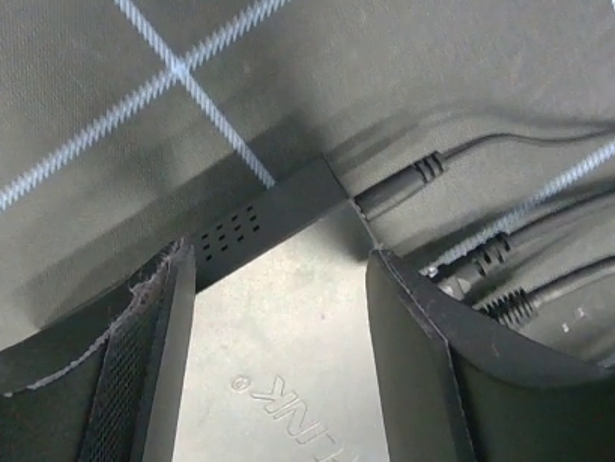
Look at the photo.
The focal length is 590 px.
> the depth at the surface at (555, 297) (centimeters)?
22.2cm.
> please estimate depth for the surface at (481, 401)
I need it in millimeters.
66mm.
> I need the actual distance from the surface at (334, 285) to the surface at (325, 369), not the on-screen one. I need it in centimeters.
3.0cm.
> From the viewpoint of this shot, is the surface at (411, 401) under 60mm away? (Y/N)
N.
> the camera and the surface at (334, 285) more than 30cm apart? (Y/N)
N.
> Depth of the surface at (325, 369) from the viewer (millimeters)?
167mm.
